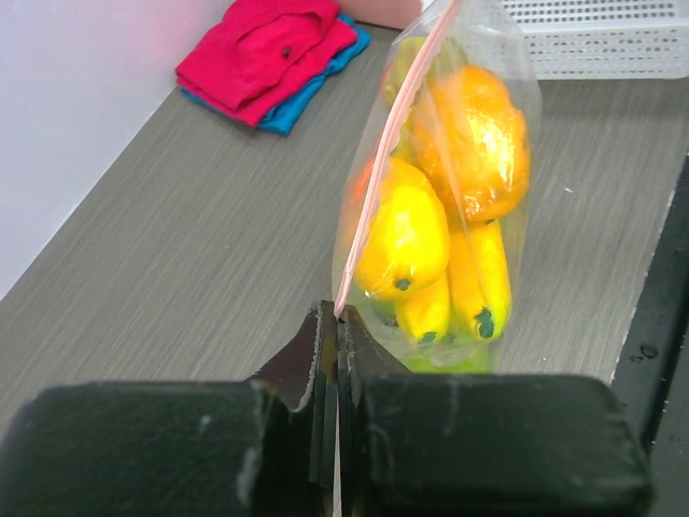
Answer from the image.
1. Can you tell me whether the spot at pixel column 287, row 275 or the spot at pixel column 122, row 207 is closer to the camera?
the spot at pixel column 287, row 275
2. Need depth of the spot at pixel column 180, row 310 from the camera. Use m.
0.501m
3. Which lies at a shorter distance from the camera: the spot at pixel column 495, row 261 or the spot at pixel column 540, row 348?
the spot at pixel column 495, row 261
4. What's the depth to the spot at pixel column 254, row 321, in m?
0.476m
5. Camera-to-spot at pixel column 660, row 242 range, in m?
0.423m
